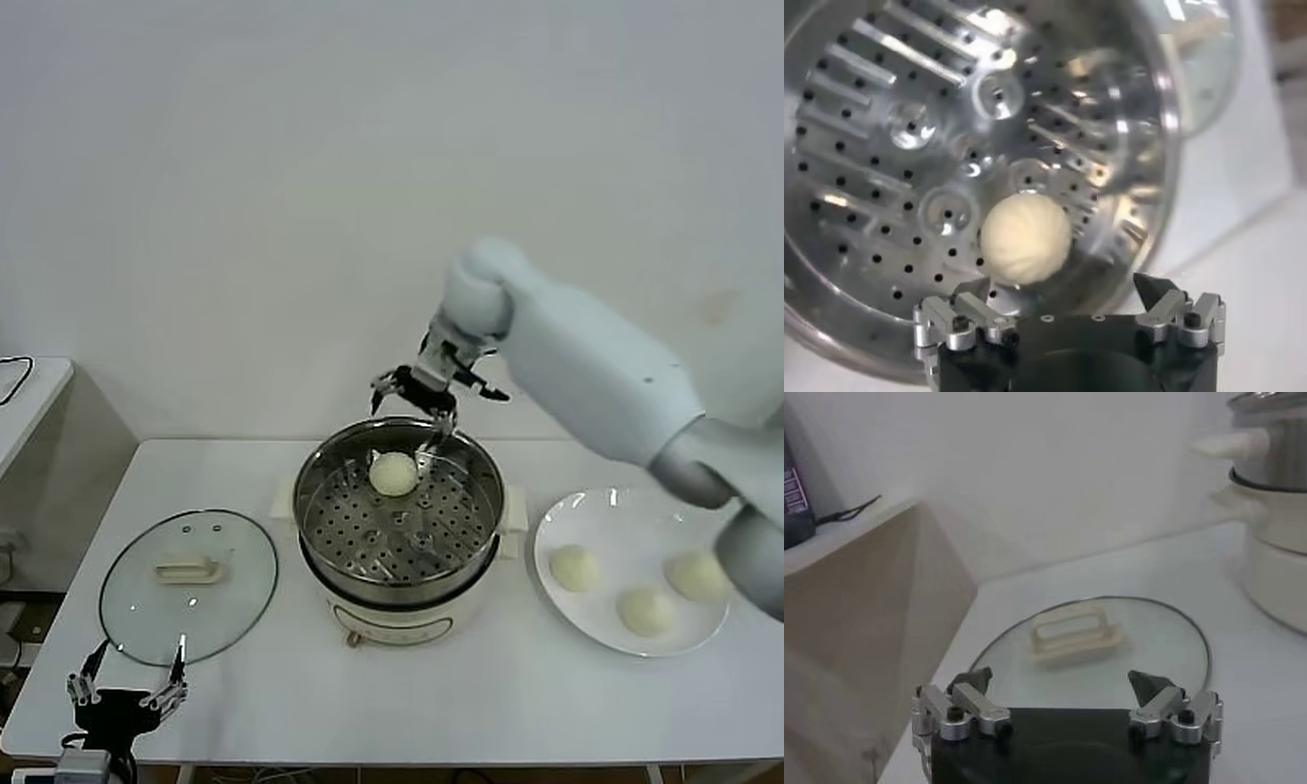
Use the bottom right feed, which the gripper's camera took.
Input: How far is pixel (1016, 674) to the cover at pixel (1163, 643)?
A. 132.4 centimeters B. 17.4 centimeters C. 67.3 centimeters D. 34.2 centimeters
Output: B.
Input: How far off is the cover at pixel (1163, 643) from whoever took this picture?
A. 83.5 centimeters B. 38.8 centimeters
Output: B.
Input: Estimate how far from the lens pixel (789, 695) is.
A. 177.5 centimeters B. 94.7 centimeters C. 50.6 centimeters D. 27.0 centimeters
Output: B.
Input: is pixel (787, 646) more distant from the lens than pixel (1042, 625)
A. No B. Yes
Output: B.
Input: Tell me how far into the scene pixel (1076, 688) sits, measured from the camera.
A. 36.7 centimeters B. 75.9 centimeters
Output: A.
